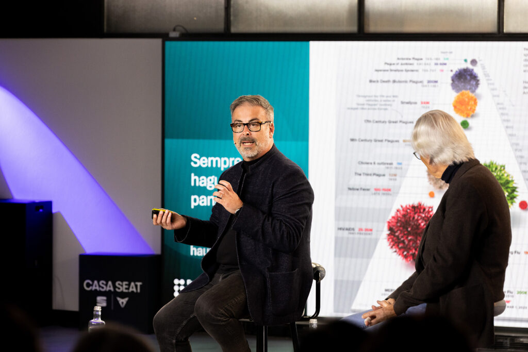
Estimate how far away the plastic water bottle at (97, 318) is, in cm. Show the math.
Endpoints: (96, 305), (96, 328)
True size: about 12.8 cm
Size in pixels = 328 - 305 = 23 px
Focal length: about 1230 px
Depth = focal length * true size / size in pixels = 1230 * 12.8 / 23 = 684.5 cm
